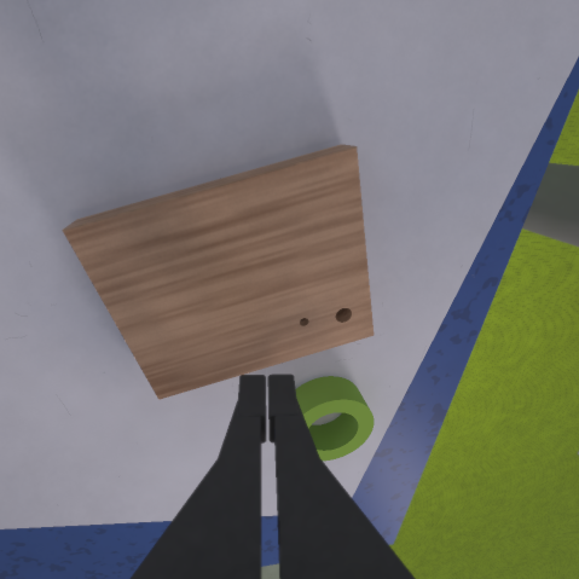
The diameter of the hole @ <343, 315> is 8 mm.
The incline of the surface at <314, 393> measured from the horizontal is 90°.
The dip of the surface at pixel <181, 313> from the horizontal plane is 0°.
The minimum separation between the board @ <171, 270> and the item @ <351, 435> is 33 mm.
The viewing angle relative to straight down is 30°.
